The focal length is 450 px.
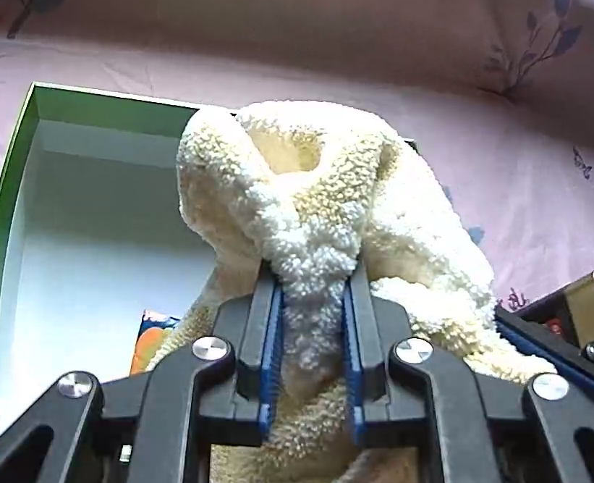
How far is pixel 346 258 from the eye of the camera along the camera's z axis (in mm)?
109

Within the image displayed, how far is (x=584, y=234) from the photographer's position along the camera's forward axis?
0.485 metres

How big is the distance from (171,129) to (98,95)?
54mm

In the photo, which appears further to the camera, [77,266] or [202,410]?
[77,266]

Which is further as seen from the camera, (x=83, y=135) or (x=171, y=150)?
(x=171, y=150)

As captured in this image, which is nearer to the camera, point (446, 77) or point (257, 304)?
point (257, 304)

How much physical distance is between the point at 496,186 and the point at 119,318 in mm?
387

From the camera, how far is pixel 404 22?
0.439 meters

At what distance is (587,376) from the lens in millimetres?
103

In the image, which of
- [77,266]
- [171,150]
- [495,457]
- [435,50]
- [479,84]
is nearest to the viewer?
[495,457]

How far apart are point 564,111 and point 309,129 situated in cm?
64.6

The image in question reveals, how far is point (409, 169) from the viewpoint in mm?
130

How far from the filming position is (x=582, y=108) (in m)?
0.598

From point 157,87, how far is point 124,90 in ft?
0.098

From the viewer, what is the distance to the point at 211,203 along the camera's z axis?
0.118 metres

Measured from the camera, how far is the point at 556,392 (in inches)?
2.66

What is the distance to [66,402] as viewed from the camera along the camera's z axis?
0.069 metres

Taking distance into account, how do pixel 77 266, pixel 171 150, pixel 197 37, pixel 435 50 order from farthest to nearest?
pixel 435 50, pixel 197 37, pixel 171 150, pixel 77 266

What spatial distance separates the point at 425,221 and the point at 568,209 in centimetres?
47.8

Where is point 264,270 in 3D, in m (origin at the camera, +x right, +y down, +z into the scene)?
(-0.008, 0.007, 0.110)

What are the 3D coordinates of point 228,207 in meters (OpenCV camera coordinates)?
(-0.018, -0.009, 0.113)

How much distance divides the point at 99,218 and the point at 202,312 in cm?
19.2

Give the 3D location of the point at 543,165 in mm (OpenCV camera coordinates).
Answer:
(316, -86, 500)
